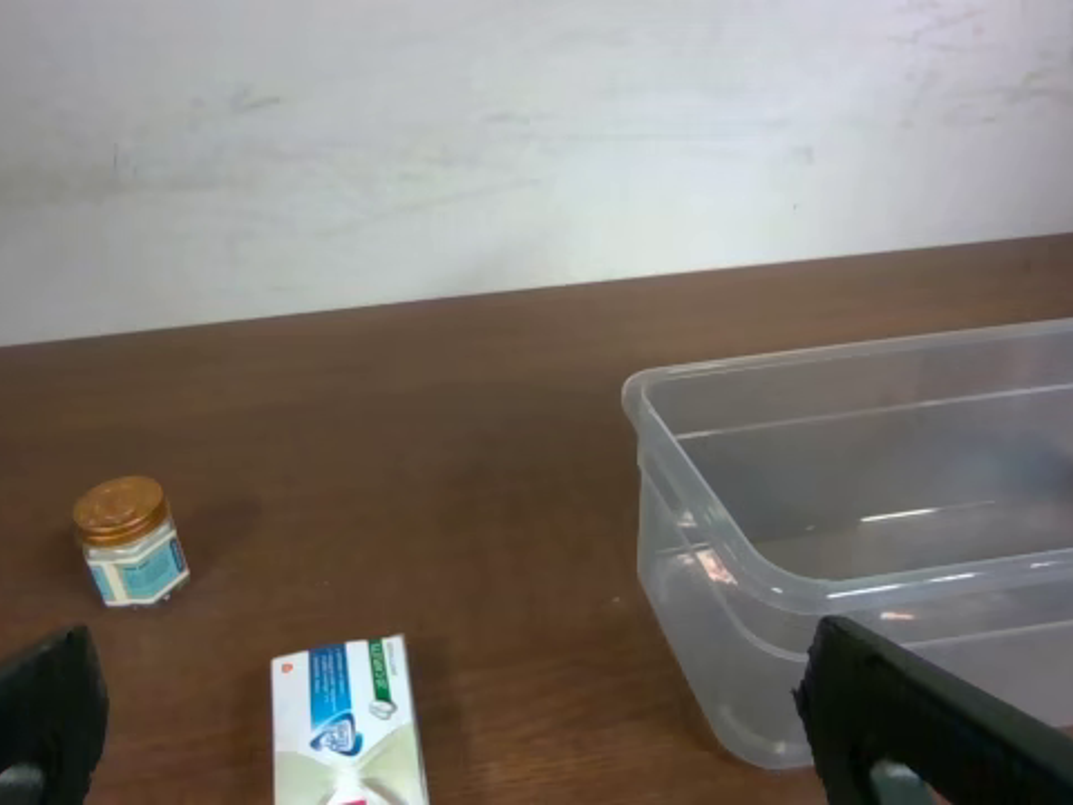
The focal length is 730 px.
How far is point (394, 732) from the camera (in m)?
0.24
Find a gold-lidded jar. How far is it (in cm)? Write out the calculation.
Pixel: (128, 537)
Edge pixels: (111, 482), (147, 604)
Apparent span = sqrt((147 - 111)^2 + (604 - 482)^2) = 127 px
True span ≈ 5.7 cm
Distance from the camera = focal length * true span / apparent span = 730 * 5.7 / 127 = 32.8 cm
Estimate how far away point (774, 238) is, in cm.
64.6
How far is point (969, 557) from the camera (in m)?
0.34
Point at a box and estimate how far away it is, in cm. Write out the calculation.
Pixel: (347, 725)
Edge pixels: (273, 725), (413, 719)
Apparent span = sqrt((413 - 273)^2 + (725 - 719)^2) = 140 px
True span ≈ 4.8 cm
Distance from the camera = focal length * true span / apparent span = 730 * 4.8 / 140 = 25.0 cm
